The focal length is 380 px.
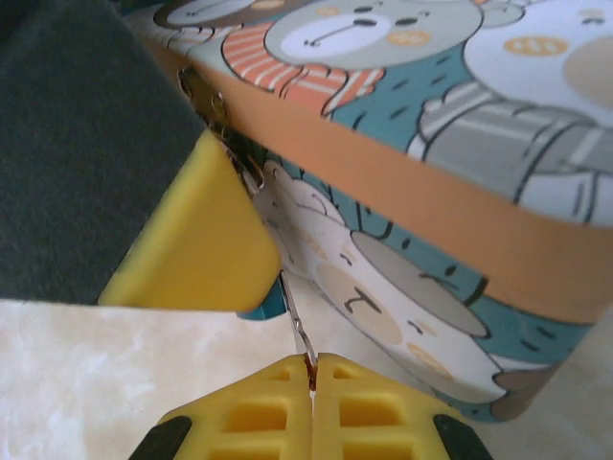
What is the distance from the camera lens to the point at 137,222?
0.063m

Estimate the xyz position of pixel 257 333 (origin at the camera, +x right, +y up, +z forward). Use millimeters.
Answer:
(-21, -41, 156)

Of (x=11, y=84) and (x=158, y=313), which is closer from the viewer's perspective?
(x=11, y=84)

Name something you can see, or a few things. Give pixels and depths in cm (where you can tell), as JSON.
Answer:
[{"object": "key", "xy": [296, 324]}, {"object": "padlock", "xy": [217, 107], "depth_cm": 8.6}]

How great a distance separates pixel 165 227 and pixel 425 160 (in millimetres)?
44

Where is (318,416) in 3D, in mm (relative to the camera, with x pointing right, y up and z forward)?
(2, -31, 64)

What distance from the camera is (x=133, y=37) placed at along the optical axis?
0.205 ft

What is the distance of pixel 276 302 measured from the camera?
0.322ft

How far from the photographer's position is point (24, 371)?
180mm

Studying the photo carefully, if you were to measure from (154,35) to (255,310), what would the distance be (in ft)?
0.232

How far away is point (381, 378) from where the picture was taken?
0.078 metres

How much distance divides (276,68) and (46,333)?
0.189 m

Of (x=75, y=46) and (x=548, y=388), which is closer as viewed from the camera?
(x=75, y=46)

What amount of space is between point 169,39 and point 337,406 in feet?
0.286

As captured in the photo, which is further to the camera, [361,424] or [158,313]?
[158,313]

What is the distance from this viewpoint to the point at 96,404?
0.525 ft

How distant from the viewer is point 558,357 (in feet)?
0.227

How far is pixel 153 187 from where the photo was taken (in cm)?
6.4
